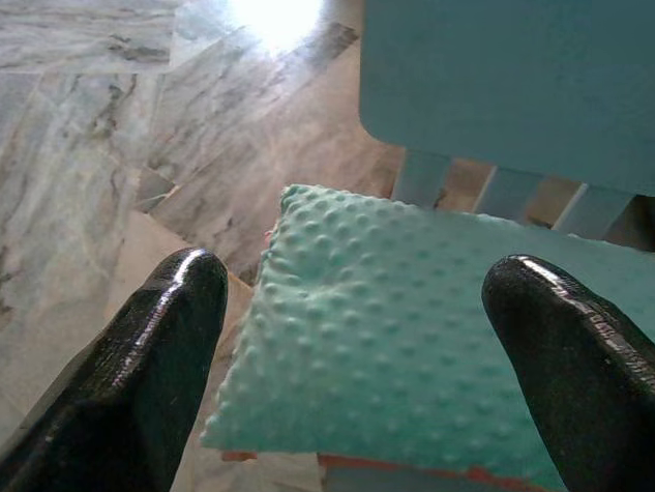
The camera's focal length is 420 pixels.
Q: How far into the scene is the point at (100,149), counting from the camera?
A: Approx. 99.5cm.
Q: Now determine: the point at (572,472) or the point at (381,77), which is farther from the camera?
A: The point at (381,77).
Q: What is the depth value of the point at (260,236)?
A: Approx. 90.4cm.
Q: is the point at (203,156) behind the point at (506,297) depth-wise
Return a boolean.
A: True
